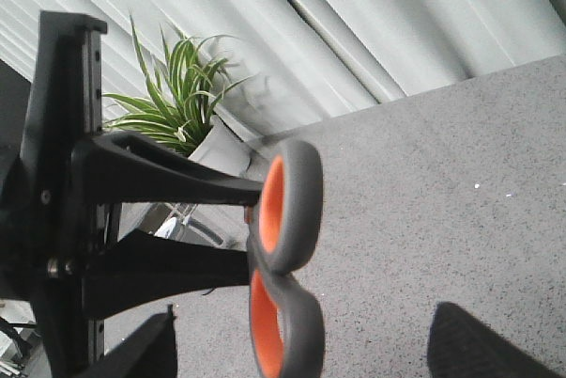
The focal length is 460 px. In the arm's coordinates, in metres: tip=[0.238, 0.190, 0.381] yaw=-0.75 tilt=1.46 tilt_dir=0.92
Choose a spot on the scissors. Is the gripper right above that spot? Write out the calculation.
Scissors: at (284, 220)
Where the gripper would land: (306, 340)
Gap right in the picture ≈ 0.011 m, after correcting for the viewing angle (in raw pixels, the point is left of the landing spot)
Gap up in the picture ≈ 0.024 m
Picture right, in the arm's axes = (cos(yaw), sin(yaw)) = (cos(-0.75), sin(-0.75)) = (0.732, -0.682)
Picture up, in the arm's axes = (-sin(yaw), cos(yaw)) = (0.682, 0.732)
Move = gap right * picture right + gap up * picture up = 0.011 * (0.732, -0.682) + 0.024 * (0.682, 0.732) = (0.024, 0.010) m
New position = tip + move = (0.238, 0.190) + (0.024, 0.010) = (0.262, 0.200) m
Distance to move = sqrt(0.024^2 + 0.010^2) = 0.026 m
Lined up (within 0.02 m)? 0.026 >= 0.02, so no
